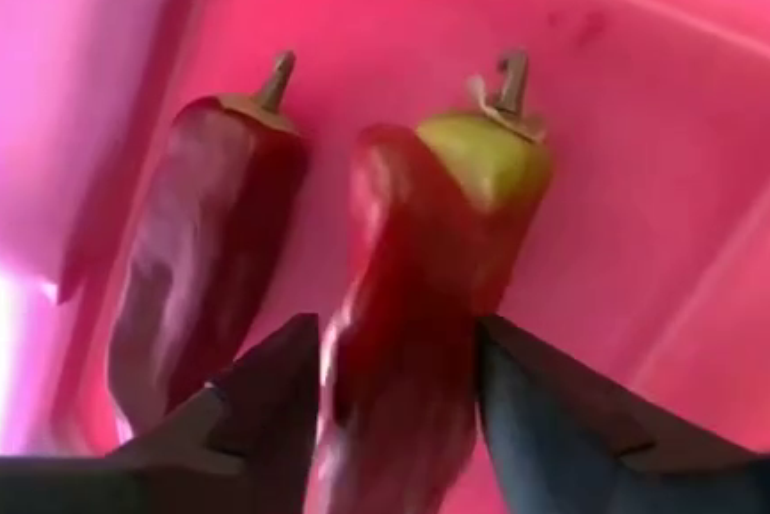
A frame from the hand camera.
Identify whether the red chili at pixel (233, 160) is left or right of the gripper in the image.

Left.

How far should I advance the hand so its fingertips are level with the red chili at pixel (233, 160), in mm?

50 millimetres.

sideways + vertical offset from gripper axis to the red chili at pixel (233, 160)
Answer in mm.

40 millimetres to the left; 25 millimetres up.

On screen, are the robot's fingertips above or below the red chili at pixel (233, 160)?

Below.

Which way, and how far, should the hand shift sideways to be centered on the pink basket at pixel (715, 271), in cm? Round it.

8 centimetres to the right.

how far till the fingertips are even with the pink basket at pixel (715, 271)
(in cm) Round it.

3 centimetres.

